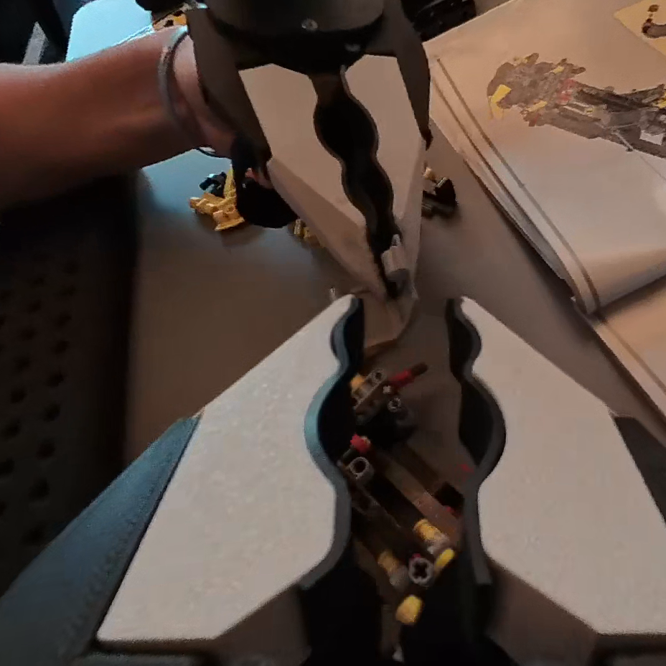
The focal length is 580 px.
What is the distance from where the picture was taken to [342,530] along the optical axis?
0.246 ft

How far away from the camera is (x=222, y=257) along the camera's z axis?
370mm

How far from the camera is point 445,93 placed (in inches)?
14.85

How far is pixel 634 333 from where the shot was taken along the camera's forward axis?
232mm

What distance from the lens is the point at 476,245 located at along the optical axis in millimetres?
299

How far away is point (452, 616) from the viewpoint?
7.84 inches

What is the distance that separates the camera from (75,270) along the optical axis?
0.380 m

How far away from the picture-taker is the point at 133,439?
0.313 m

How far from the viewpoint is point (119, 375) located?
1.098ft
